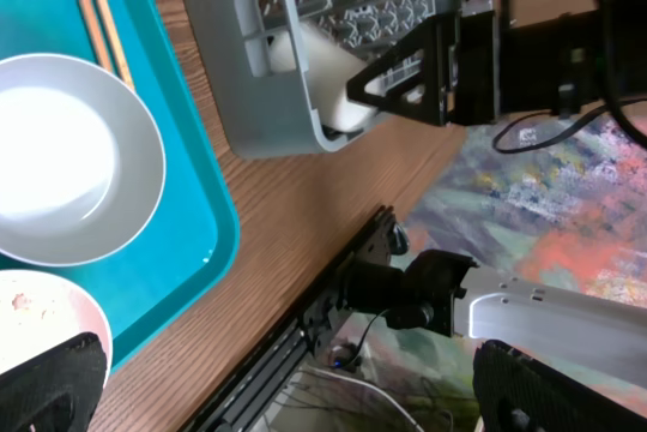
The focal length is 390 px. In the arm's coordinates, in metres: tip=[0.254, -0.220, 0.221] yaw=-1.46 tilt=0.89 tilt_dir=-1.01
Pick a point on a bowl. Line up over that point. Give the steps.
Bowl: pixel (48, 154)
Going straight down, the gripper lands at: (37, 247)
Gap right in the image ≈ 0.017 m
Gap up in the image ≈ 0.056 m
Image right, in the arm's axes = (cos(yaw), sin(yaw)) = (cos(-1.46), sin(-1.46)) = (0.111, -0.994)
Image up, in the arm's axes = (-sin(yaw), cos(yaw)) = (0.994, 0.111)
Move = gap right × image right + gap up × image up = 0.017 × (0.111, -0.994) + 0.056 × (0.994, 0.111) = (0.058, -0.011) m
New position = tip + move = (0.254, -0.220) + (0.058, -0.011) = (0.312, -0.231) m
Distance to move = √(0.058² + (-0.011)²) = 0.059 m
Lined up to begin with (within 0.02 m)? 0.059 ≥ 0.02, so no
